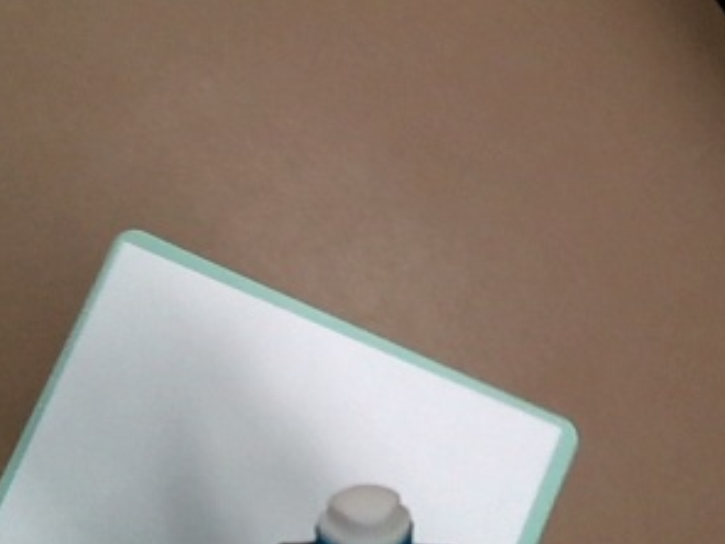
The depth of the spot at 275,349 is 42.0 centimeters.
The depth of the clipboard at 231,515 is 41.3 centimeters.
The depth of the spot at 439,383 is 42.3 centimeters.
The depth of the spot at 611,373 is 43.0 centimeters.
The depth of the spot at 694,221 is 43.9 centimeters.
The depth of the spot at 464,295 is 42.9 centimeters.
